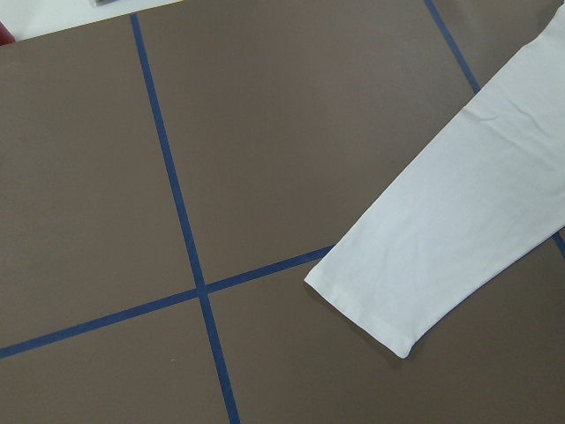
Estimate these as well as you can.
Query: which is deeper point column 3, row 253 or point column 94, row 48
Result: Point column 94, row 48
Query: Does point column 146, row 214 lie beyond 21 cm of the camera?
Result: Yes
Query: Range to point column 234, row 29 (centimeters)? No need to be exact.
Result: Approximately 56 cm
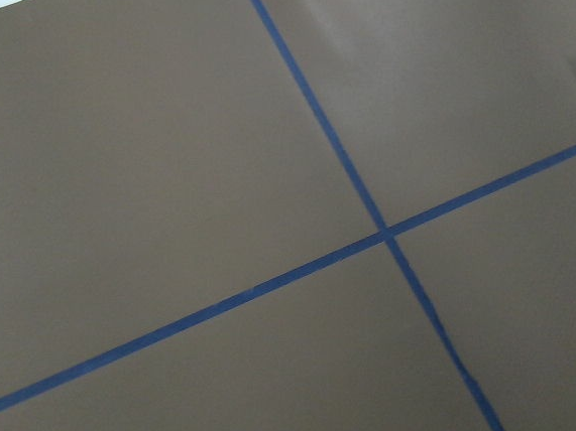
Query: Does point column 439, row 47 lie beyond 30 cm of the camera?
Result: Yes
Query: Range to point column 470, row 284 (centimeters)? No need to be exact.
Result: Approximately 41 cm
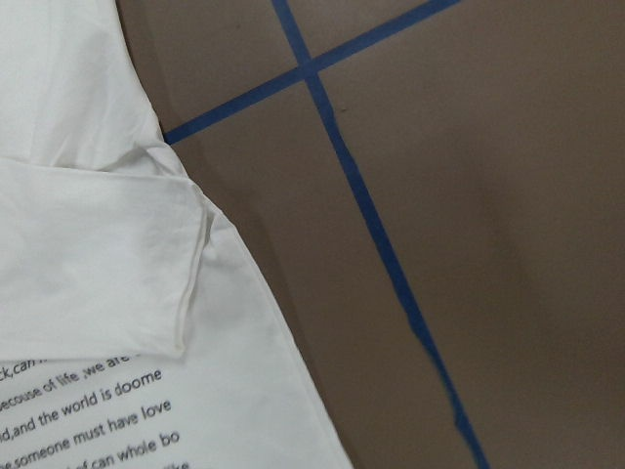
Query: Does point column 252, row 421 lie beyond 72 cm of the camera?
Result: No
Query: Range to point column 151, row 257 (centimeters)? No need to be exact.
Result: Approximately 32 cm
